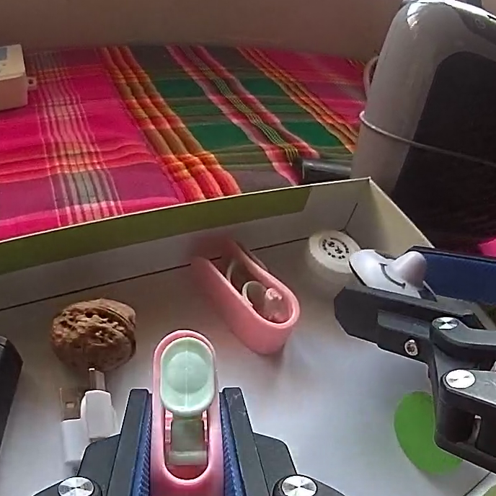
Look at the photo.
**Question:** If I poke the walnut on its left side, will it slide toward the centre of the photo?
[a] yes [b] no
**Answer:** a

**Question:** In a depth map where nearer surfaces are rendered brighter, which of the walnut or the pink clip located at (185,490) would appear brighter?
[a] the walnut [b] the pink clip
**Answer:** b

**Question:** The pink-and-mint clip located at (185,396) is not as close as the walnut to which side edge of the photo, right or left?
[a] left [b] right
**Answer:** a

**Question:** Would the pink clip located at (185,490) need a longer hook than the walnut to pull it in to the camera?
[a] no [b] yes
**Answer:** a

